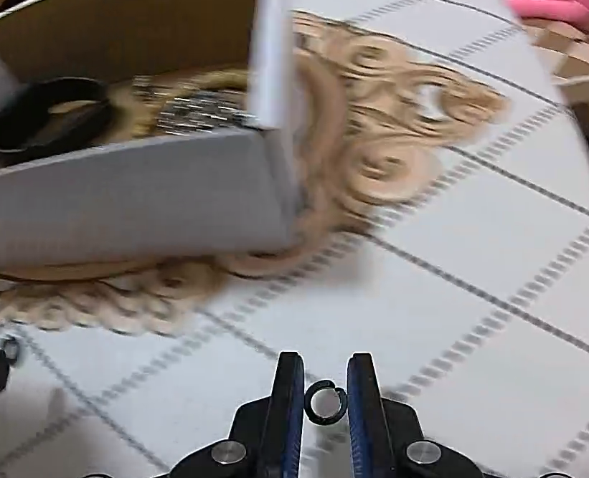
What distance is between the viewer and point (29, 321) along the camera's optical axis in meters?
0.17

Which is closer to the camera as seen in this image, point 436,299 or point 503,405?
point 503,405

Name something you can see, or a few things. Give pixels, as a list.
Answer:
- small black ring [323, 401]

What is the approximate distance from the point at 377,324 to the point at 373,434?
3.02 inches

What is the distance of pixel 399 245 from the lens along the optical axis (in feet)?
0.54

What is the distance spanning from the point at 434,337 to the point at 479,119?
10.7cm

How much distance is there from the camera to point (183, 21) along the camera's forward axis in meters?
0.20

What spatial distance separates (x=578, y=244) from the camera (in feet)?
0.51

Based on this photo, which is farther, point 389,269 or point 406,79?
point 406,79

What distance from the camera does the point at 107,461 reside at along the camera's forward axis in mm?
141

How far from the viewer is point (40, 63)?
210 millimetres

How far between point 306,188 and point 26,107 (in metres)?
0.17

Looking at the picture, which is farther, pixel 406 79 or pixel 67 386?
pixel 406 79

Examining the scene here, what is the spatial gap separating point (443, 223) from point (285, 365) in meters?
0.09

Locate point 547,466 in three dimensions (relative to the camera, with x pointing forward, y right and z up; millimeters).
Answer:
(119, 86, -79)

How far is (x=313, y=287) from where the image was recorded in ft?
0.53

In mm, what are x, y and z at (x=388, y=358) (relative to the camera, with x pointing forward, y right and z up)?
(147, 32, -41)

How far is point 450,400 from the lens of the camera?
0.448 ft
